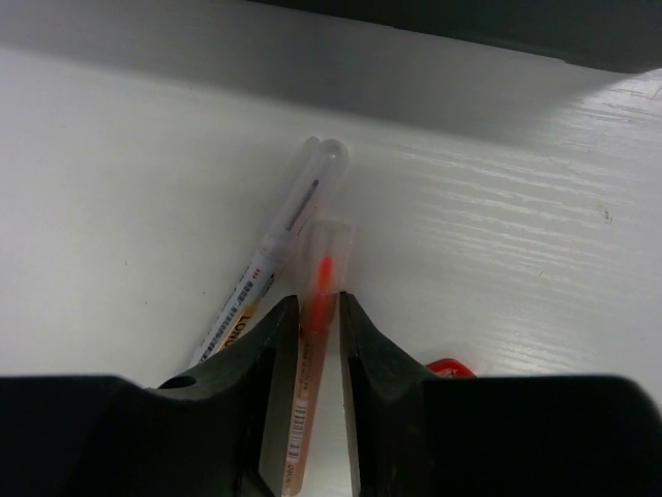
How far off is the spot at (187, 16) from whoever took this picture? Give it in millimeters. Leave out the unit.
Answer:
135
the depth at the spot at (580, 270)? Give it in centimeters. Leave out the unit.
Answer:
13.6
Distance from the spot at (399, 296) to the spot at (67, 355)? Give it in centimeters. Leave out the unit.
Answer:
14.6
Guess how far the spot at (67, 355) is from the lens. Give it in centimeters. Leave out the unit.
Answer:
17.6
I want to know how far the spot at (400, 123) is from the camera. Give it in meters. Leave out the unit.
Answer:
0.133
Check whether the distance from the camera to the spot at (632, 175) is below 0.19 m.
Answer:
Yes
